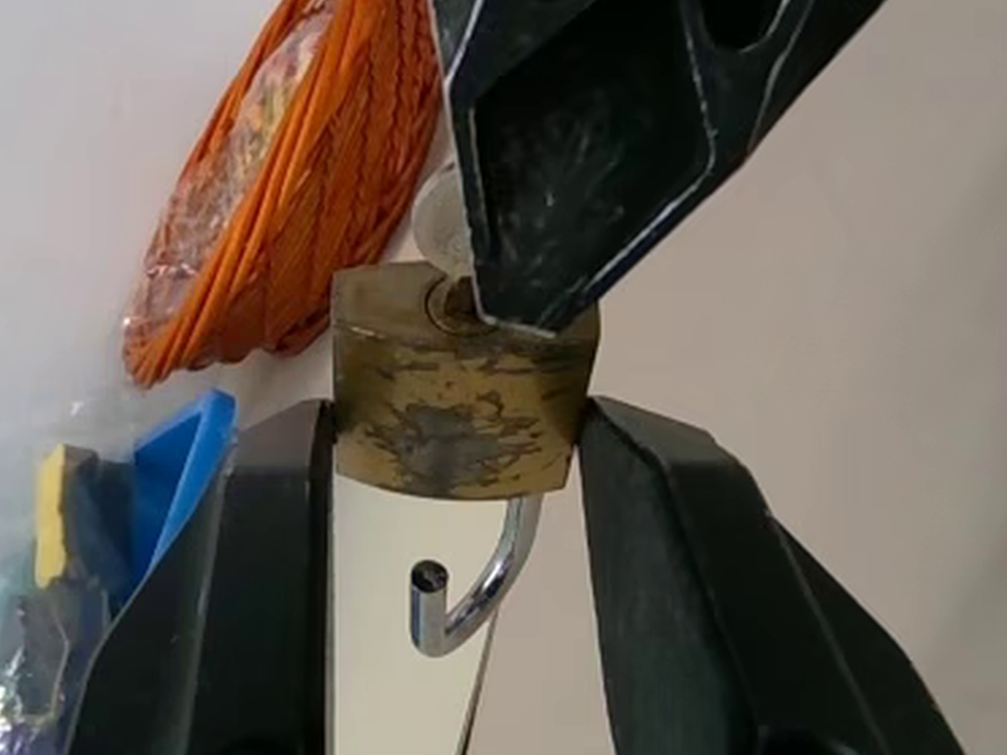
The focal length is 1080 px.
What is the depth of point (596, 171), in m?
0.07
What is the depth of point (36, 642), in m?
0.46
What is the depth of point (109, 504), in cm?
51.9
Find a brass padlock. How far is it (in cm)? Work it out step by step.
Position in the image: (461, 409)
Edges: (334, 360), (580, 417)
Apparent size = √((580 - 334)² + (417 - 360)²) = 253 px
Actual size ≈ 2.3 cm
Depth = focal length × actual size / apparent size = 1080 × 2.3 / 253 = 9.8 cm
